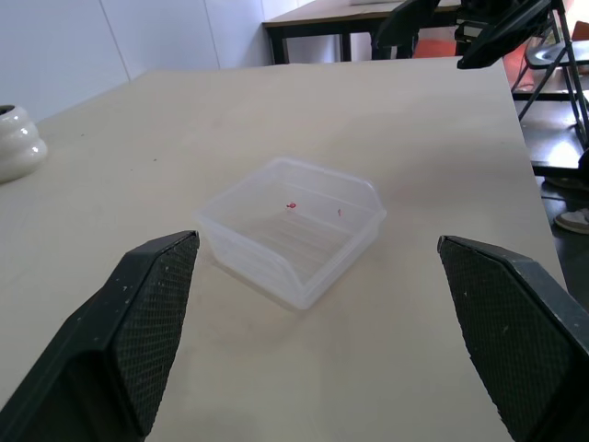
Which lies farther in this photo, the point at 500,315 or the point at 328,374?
the point at 328,374

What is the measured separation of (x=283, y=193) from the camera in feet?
1.119

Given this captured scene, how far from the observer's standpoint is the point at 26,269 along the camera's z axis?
1.031 ft

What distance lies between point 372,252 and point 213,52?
898mm

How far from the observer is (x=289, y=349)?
0.674 feet

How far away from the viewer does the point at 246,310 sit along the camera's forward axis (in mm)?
234

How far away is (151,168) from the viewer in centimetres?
45.5

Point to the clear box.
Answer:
(292,228)

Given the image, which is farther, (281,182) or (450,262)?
(281,182)

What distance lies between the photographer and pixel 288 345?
0.682ft

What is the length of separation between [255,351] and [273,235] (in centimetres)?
10.8

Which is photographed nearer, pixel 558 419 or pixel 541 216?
pixel 558 419

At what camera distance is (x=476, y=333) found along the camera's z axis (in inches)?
3.26

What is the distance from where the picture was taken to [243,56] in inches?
41.61

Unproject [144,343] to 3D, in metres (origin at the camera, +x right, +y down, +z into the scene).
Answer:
(-0.028, 0.022, 0.067)

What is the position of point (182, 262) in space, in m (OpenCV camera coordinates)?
(-0.028, 0.010, 0.090)
